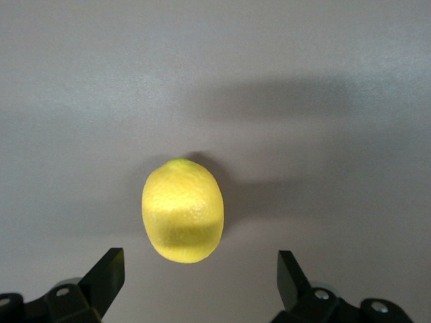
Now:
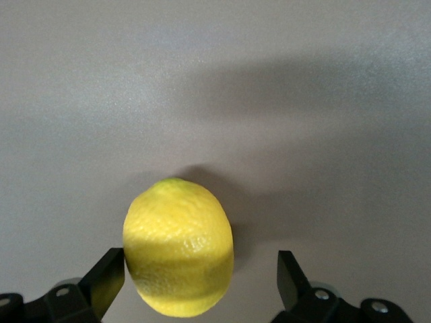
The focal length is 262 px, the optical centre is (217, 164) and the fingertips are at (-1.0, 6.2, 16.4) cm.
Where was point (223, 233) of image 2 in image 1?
[217, 199]
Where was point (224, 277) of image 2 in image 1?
[217, 230]
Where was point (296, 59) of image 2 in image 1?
[277, 75]
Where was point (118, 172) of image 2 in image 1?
[135, 154]
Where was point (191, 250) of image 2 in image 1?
[194, 208]
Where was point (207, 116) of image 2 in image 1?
[209, 114]
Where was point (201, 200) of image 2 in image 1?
[202, 175]
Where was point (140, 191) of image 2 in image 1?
[155, 167]
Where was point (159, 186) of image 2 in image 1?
[171, 163]
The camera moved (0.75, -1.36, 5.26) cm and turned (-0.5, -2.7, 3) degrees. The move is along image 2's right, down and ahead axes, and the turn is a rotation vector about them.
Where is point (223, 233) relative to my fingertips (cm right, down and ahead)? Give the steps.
Match in image 1: (217, 199)
Lens distortion: small
Without the rotation = (217, 199) rotated by (0.5, 2.7, -3) degrees = (231, 196)
Parallax in y = 196 − 233 = -37 px
Pixels from centre = 196 − 164 = 32 px
Depth = (focal length × move down − pixels from centre × move ahead) ÷ parallax = (262 × (-1.36) − 32 × 5.26) ÷ (-37) = (-356.32 − 168.32) ÷ (-37) = -524.64 ÷ (-37) = 14.2 cm
Right of the camera = (x − centre x) × depth ÷ focal length = (223 − 217) × 14.2 ÷ 262 = 0.3 cm
Down from the camera = (y − centre y) × depth ÷ focal length = (233 − 164) × 14.2 ÷ 262 = 3.7 cm
Offset = (right, down, depth) − fingertips = (0.3, 3.7, 14.2) − (-1.0, 6.2, 16.4) = (1.3, -2.5, -2.2) cm
Would the fingertips close on that exact spot? no
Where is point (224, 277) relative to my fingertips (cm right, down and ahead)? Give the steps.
Match in image 1: (217, 230)
Lens distortion: small
Without the rotation = (217, 230) rotated by (0.5, 2.7, -3) degrees = (233, 227)
Parallax in y = 227 − 277 = -50 px
Pixels from centre = 227 − 164 = 63 px
Depth = (focal length × move down − pixels from centre × move ahead) ÷ parallax = (262 × (-1.36) − 63 × 5.26) ÷ (-50) = (-356.32 − 331.38) ÷ (-50) = -687.7 ÷ (-50) = 13.8 cm
Right of the camera = (x − centre x) × depth ÷ focal length = (224 − 217) × 13.8 ÷ 262 = 0.4 cm
Down from the camera = (y − centre y) × depth ÷ focal length = (277 − 164) × 13.8 ÷ 262 = 6.0 cm
Offset = (right, down, depth) − fingertips = (0.4, 6.0, 13.8) − (-1.0, 6.2, 16.4) = (1.4, -0.2, -2.6) cm
Would the fingertips close on that exact spot? maybe
